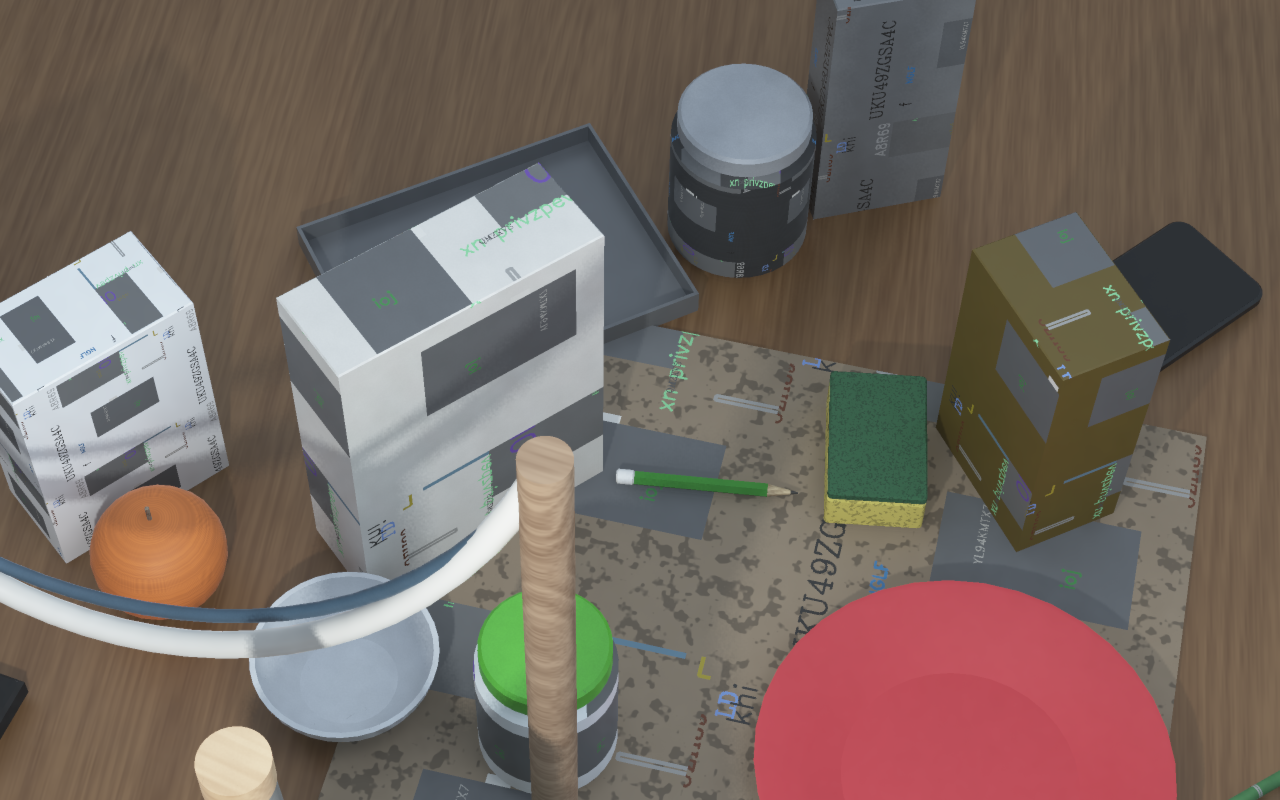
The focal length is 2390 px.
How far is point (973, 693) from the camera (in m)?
1.28
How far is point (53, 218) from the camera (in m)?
1.47
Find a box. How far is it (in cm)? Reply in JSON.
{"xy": [1048, 379], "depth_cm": 122.3}
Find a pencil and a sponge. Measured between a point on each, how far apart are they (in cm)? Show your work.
Pencil: at (699, 483), depth: about 135.6 cm
Sponge: at (876, 450), depth: about 134.2 cm
Difference in the image plane: about 10.1 cm
Depth difference = 135.6 - 134.2 = 1.4 cm
Total distance = sqrt(difference in the image plane^2 + depth difference^2) = sqrt(10.1^2 + 1.4^2) = 10.2 cm
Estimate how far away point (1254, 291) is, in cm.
144.2
